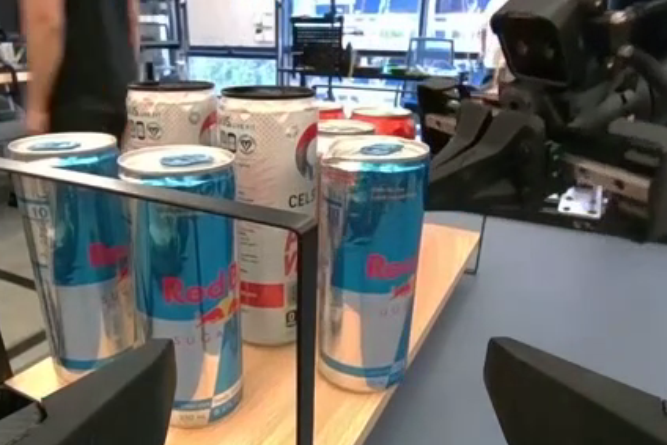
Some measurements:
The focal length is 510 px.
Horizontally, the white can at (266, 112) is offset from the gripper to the left.
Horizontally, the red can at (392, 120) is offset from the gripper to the right.
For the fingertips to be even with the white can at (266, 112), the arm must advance 18.2 centimetres.
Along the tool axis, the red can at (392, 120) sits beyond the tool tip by 34.9 centimetres.
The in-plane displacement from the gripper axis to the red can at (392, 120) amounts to 8.0 centimetres right and 3.1 centimetres up.
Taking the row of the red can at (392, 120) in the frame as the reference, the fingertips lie below it.
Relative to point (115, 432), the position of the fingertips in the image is higher.
